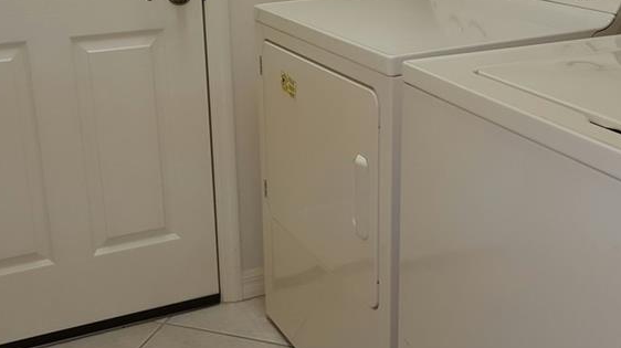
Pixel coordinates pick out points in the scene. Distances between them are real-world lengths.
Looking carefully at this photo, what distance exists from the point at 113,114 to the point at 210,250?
515 millimetres

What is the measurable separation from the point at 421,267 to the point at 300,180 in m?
0.51

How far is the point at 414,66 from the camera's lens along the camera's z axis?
4.53ft

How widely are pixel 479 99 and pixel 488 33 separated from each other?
44 centimetres

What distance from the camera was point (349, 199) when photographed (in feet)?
5.44

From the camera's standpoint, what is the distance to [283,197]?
2.03 m

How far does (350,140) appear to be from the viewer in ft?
5.28

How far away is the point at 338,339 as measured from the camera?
6.16 feet

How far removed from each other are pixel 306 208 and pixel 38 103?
741 mm

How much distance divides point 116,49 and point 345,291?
2.83 feet

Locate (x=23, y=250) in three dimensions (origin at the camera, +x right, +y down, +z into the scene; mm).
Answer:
(-767, 204, 2115)

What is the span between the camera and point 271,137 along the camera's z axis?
6.67 feet

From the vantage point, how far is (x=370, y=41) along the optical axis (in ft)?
5.05

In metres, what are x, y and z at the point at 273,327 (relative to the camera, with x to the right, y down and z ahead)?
(-0.11, 0.44, 2.30)

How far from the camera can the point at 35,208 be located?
2.09 metres

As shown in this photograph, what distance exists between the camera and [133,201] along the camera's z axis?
2.19 meters

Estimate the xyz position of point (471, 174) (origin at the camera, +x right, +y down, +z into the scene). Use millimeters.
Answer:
(254, -1, 1262)

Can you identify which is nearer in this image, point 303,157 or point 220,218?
point 303,157

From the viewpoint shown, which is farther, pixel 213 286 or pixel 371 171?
pixel 213 286

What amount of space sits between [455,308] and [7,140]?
1234 mm

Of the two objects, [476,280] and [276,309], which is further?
[276,309]

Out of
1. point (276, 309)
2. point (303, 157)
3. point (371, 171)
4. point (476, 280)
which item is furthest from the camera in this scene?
point (276, 309)

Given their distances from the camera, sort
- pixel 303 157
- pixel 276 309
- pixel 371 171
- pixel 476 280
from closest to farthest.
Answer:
1. pixel 476 280
2. pixel 371 171
3. pixel 303 157
4. pixel 276 309
